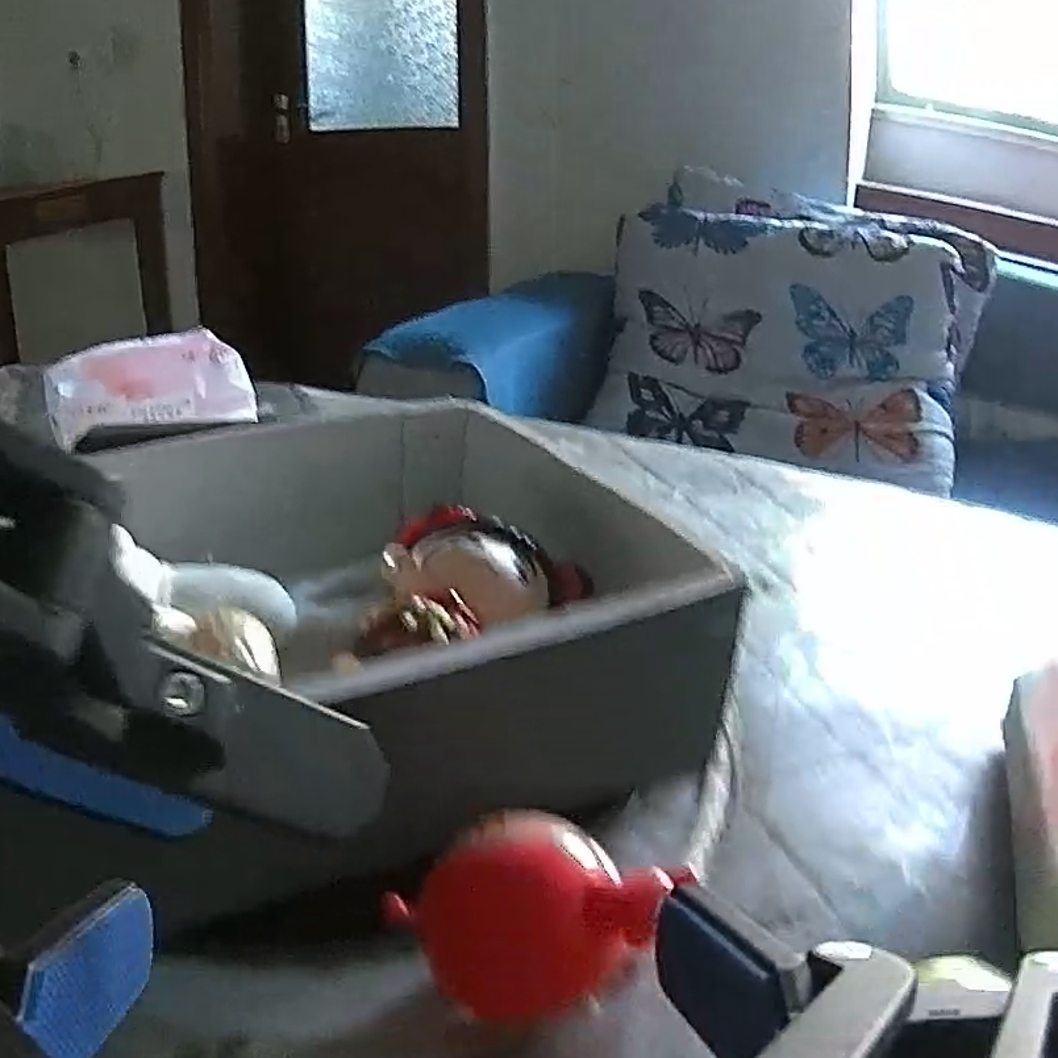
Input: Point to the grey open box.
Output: <536, 673>
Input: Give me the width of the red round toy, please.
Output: 2.0 in or so.
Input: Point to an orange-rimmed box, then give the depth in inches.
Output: The camera can't see the orange-rimmed box from here.
